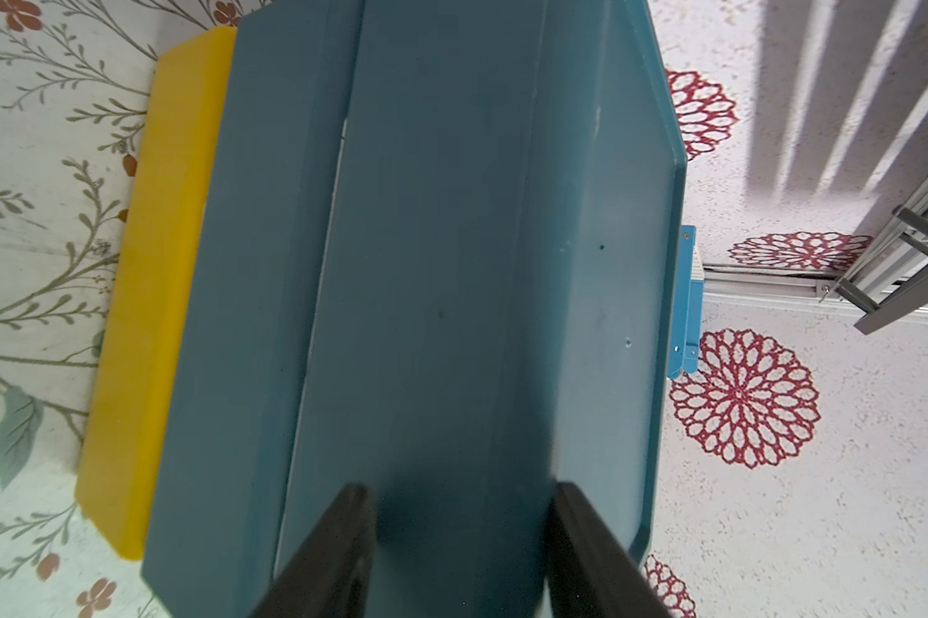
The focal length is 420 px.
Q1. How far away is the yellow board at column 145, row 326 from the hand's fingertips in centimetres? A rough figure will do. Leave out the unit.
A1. 15

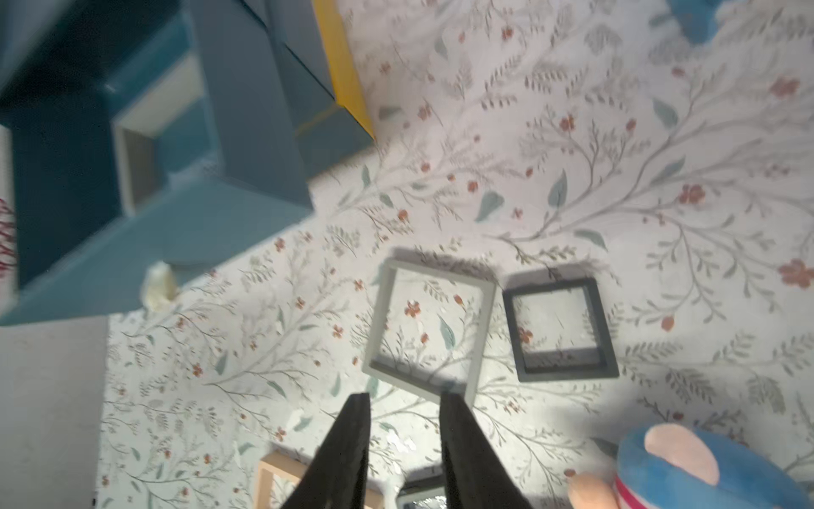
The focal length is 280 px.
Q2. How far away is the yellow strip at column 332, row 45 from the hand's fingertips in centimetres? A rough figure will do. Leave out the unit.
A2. 33

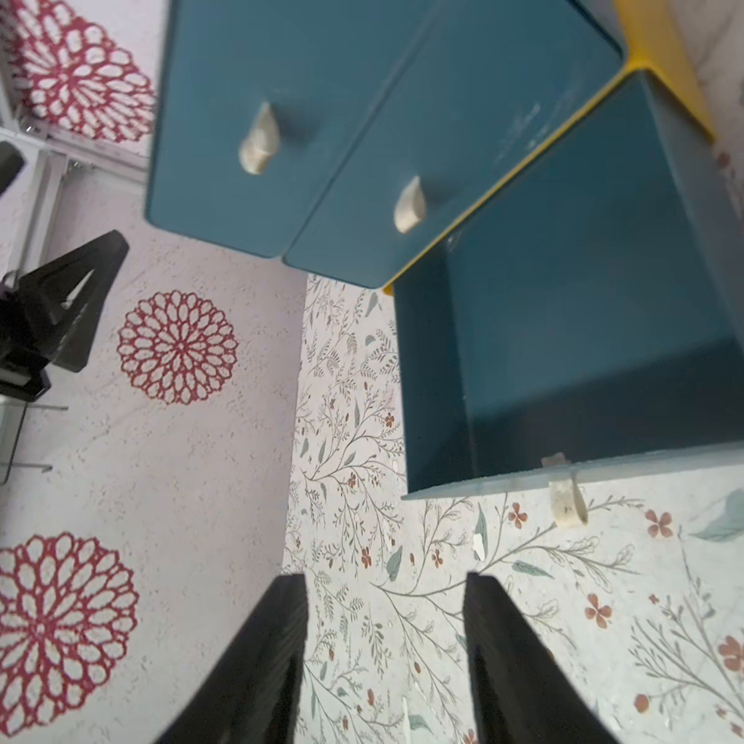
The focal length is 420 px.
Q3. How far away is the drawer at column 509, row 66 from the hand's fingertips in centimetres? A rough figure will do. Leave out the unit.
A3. 17

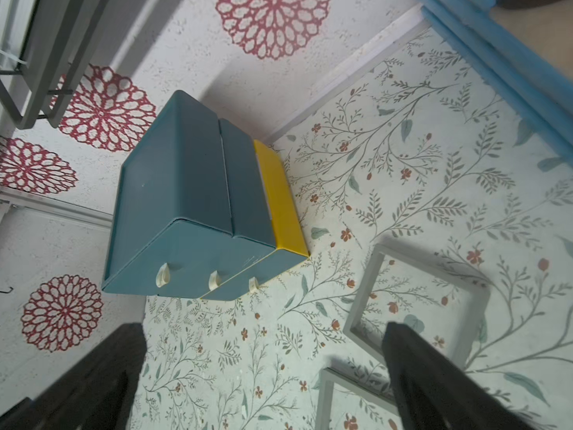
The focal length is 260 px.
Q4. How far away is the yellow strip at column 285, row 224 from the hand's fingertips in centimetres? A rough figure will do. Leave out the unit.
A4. 30

